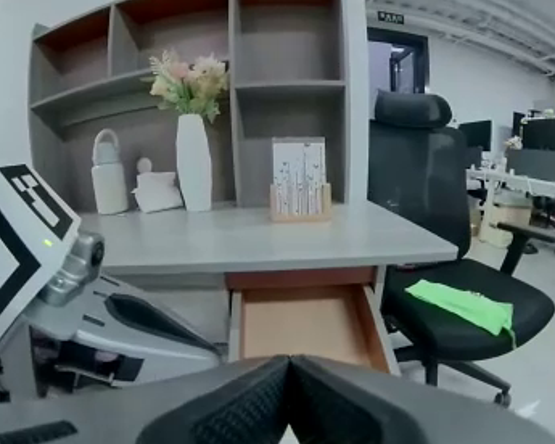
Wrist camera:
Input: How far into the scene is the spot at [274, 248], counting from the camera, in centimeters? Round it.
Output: 29
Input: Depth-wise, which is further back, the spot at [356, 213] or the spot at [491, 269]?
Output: spot at [491, 269]
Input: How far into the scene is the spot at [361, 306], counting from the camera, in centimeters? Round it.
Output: 33
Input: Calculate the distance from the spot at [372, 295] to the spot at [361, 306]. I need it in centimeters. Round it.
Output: 3
